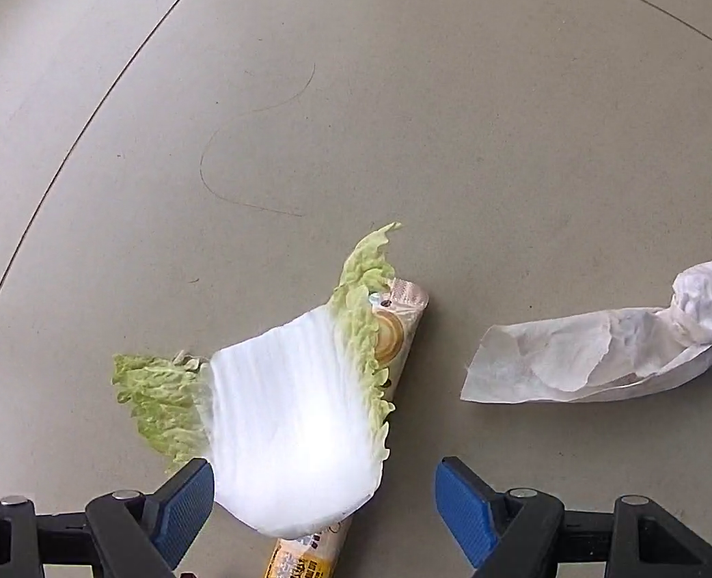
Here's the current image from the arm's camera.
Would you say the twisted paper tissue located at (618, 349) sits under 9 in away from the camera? Yes
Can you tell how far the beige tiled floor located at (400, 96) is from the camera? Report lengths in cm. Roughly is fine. 24 cm
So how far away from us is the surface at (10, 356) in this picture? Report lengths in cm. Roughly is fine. 21 cm
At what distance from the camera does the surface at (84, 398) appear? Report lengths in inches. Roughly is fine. 8 in
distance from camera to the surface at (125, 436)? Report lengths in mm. 197 mm
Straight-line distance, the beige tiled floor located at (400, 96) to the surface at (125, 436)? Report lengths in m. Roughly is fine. 0.20 m
